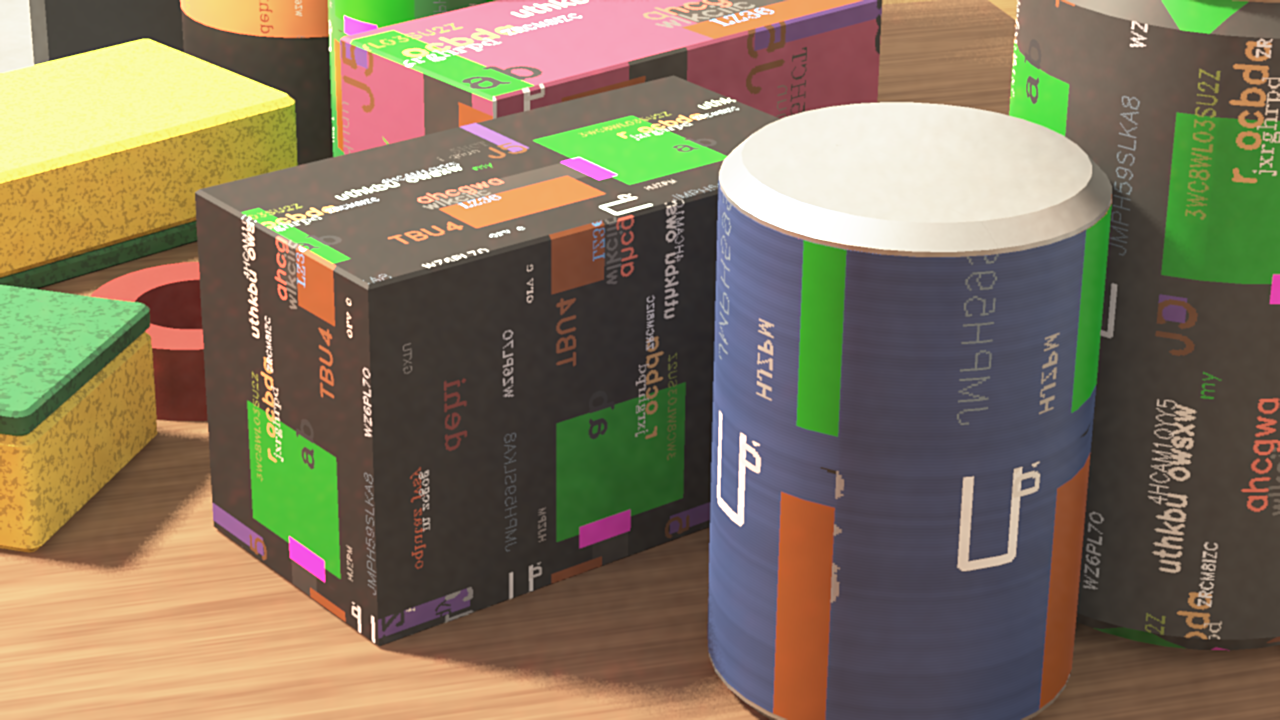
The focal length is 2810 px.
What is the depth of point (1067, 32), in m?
0.54
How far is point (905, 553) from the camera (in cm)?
52.2
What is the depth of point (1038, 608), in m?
0.54
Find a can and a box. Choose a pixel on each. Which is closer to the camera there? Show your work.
Can: at (903, 412), depth: about 51.1 cm
Box: at (469, 353), depth: about 56.7 cm
Comparison: 51.1 < 56.7
Closer to the camera: can
